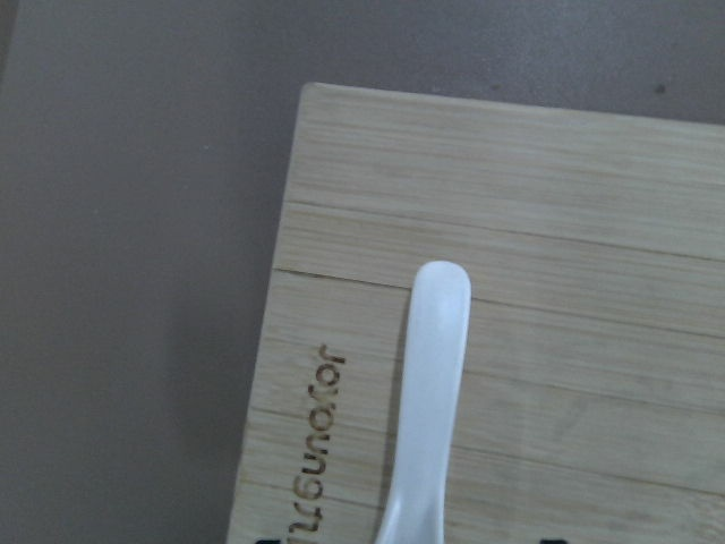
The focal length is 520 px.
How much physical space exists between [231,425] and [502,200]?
11.9 centimetres

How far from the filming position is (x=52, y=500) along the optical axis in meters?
0.188

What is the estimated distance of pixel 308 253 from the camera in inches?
6.62

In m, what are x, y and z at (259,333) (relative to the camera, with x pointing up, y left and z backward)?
(-0.022, 0.037, -0.185)

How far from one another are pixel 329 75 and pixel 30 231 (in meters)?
0.127

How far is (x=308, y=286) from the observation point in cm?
16.7

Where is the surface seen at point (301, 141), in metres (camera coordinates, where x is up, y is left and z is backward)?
(0.042, 0.020, -0.172)

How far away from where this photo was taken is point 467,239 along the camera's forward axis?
0.535 feet

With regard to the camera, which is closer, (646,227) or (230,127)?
(646,227)

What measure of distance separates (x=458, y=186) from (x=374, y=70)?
0.187 ft

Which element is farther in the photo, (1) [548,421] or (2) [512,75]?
(2) [512,75]

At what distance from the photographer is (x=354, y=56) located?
0.621 ft

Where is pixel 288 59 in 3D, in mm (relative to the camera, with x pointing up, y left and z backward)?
(77, 28, -192)

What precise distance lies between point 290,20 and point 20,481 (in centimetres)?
19.5

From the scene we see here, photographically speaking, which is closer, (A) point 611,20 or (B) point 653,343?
(B) point 653,343

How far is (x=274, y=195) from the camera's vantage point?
0.617 ft

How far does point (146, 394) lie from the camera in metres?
0.188

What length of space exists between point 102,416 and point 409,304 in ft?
0.392

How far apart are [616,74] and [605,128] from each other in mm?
31

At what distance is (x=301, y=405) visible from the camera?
16.4 centimetres

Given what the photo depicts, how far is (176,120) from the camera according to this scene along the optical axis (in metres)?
0.195
